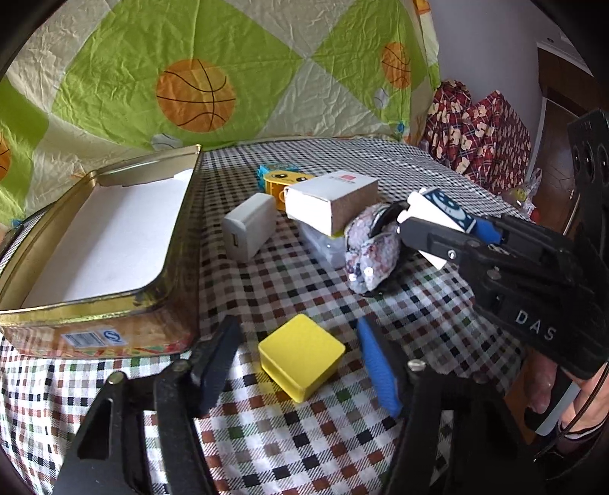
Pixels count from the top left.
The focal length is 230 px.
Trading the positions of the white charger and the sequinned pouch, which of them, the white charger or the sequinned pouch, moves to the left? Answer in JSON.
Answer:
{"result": "the sequinned pouch"}
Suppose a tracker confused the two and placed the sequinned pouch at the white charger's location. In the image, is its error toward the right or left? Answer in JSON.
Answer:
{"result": "left"}
